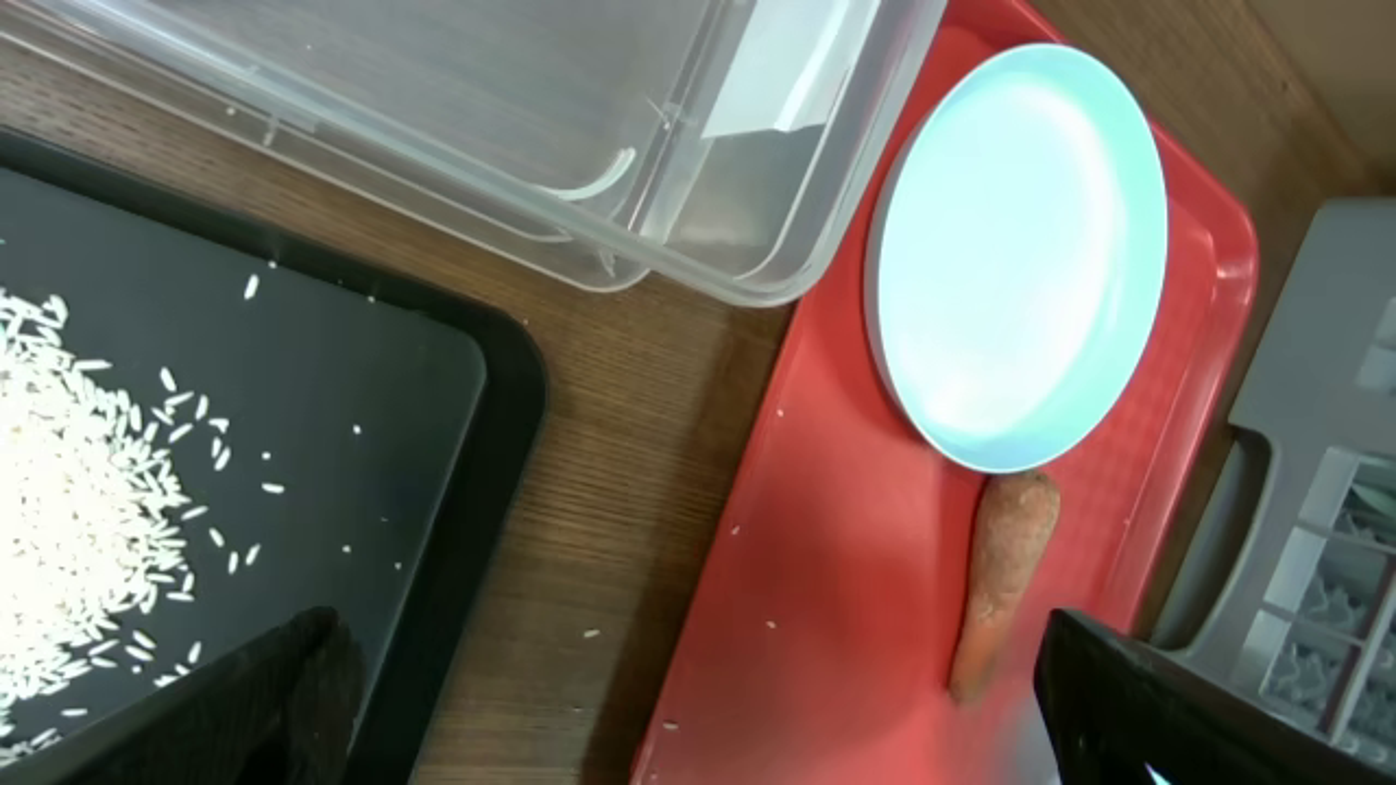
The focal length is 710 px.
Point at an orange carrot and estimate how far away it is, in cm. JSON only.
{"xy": [1002, 578], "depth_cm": 33.6}
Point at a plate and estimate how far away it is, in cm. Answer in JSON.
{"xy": [1015, 249], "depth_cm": 32.7}
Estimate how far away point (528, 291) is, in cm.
23.5
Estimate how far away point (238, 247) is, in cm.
19.3
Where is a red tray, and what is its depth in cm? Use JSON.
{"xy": [849, 570], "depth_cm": 31.9}
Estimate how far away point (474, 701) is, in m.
0.25
